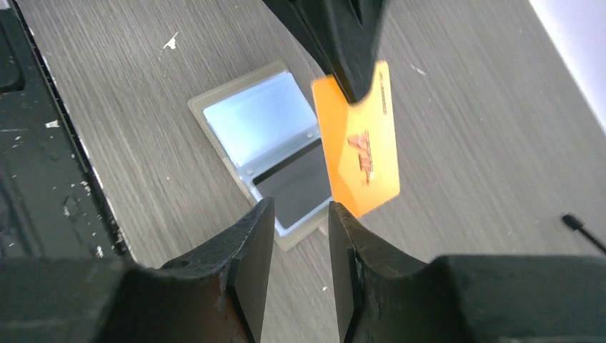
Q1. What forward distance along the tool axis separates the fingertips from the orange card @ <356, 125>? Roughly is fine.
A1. 2 inches.

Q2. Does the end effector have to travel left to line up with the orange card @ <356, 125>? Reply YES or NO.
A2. NO.

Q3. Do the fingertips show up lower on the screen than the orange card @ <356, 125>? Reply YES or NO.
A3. YES.

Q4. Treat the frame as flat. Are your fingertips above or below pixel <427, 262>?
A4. Above.

